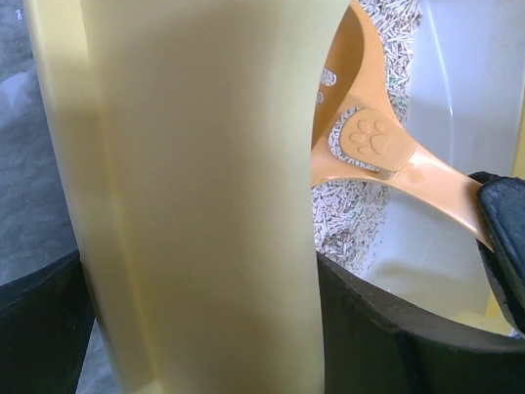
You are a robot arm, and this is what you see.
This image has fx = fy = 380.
The scoop — how far ahead of the fingertips along the approach axis? Answer in a sentence.

To be level with the scoop, the gripper must still advance 3.9 cm.

left or right for the scoop
Answer in a sentence.

To grasp the scoop, the jaws have to slide right.

